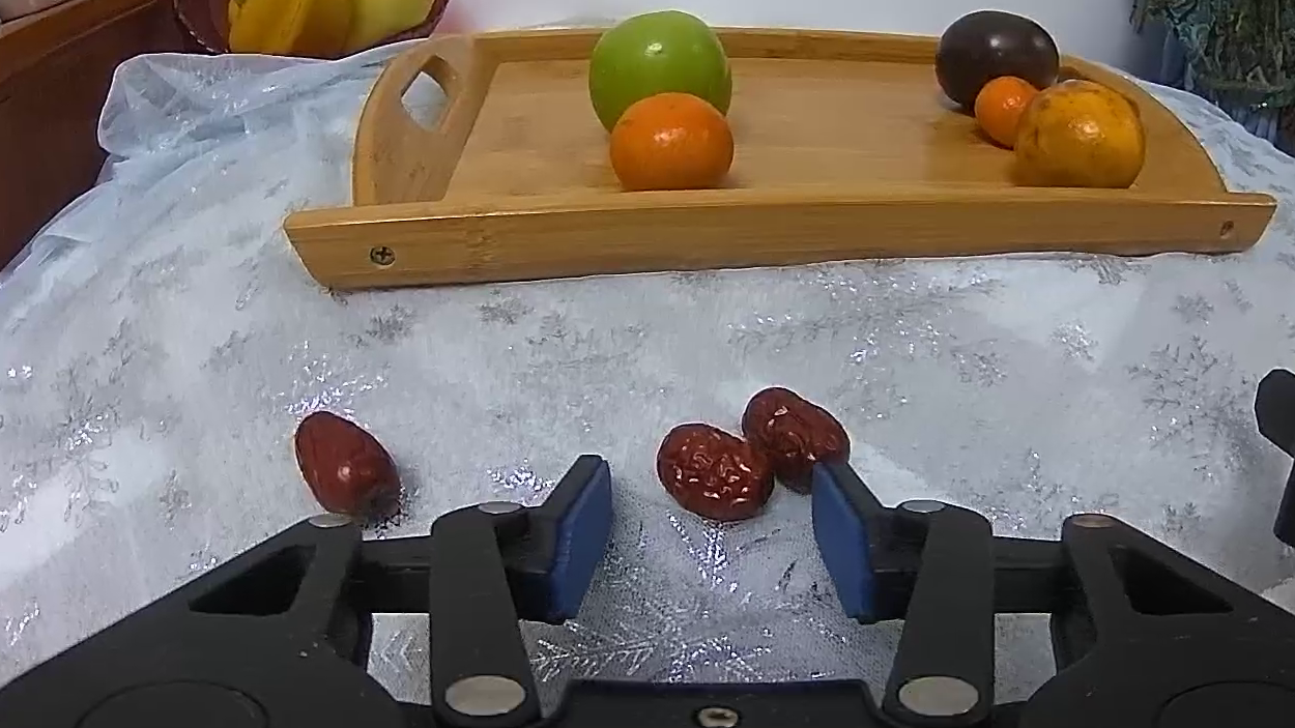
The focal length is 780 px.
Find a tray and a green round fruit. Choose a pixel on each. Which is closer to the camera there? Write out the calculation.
Tray: pixel (855, 157), depth ≈ 32.4 cm
Green round fruit: pixel (665, 50), depth ≈ 29.3 cm
Depths: 29.3 < 32.4
Closer: green round fruit
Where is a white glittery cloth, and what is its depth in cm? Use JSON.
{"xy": [95, 443], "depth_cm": 17.0}
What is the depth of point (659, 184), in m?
0.252
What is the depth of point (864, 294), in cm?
23.9
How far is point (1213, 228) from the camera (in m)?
0.271
